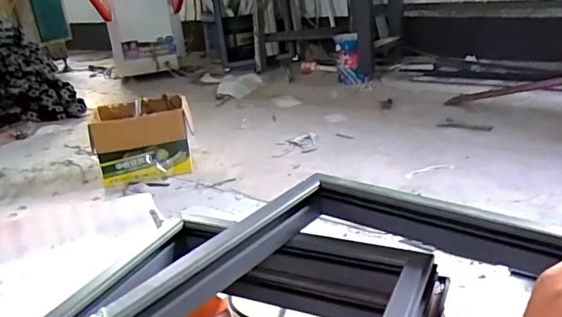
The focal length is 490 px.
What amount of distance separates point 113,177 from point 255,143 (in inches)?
23.92

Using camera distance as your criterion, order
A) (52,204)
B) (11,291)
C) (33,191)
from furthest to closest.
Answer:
(33,191)
(52,204)
(11,291)

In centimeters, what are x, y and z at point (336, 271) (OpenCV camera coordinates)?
(10.3, 20.7, 91.3)

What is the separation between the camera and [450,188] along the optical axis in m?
1.534

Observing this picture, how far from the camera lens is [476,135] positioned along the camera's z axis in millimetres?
2006

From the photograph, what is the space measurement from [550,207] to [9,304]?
4.645 feet

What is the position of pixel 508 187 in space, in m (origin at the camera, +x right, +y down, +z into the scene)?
(0.698, 0.089, 1.516)

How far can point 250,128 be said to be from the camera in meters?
2.309

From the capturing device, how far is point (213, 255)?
2.594ft

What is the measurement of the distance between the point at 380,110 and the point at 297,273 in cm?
168.0

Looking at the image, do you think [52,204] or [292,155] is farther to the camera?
[292,155]

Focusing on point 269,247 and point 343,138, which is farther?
point 343,138

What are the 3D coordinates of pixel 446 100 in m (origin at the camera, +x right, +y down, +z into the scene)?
(0.839, -0.295, 2.506)

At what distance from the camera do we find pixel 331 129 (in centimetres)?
226.4

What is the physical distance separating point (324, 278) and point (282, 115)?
1.615 meters

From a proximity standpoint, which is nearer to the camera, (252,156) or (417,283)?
(417,283)

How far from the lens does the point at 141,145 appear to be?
5.862ft

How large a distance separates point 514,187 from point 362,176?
18.88 inches

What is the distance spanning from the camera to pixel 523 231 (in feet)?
2.489

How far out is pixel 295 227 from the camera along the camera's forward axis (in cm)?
95.2

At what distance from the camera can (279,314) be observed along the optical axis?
1.032 meters

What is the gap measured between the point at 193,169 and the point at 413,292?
1.314 meters

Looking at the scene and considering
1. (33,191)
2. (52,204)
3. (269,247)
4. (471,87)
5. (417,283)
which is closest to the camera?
(417,283)
